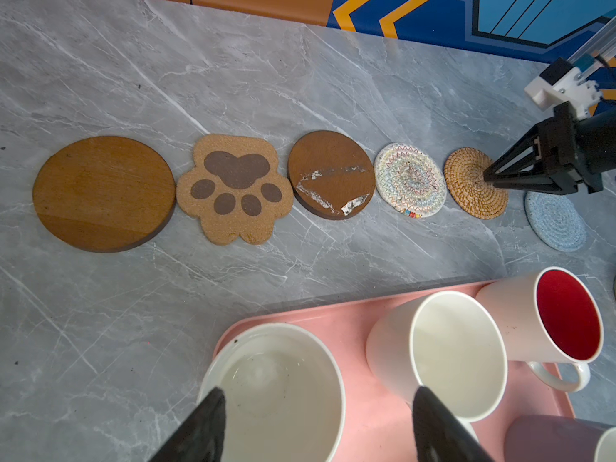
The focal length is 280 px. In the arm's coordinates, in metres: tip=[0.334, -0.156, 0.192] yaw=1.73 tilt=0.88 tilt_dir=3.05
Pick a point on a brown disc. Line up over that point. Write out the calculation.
Brown disc: pixel (104, 192)
Going straight down, the gripper lands at: (262, 382)
Error right in the image ≈ -0.154 m
Error up in the image ≈ 0.151 m
Image right, in the arm's axes = (cos(yaw), sin(yaw)) = (cos(1.73), sin(1.73)) = (-0.159, 0.987)
Image up, in the arm's axes = (-sin(yaw), cos(yaw)) = (-0.987, -0.159)
Move = error right * image right + error up * image up = -0.154 * (-0.159, 0.987) + 0.151 * (-0.987, -0.159) = (-0.125, -0.176) m
Target = tip + move = (0.334, -0.156) + (-0.125, -0.176) = (0.209, -0.332) m
Length of the move = sqrt((-0.125)^2 + (-0.176)^2) = 0.216 m
Lined up already (within 0.02 m)? 0.216 >= 0.02, so no
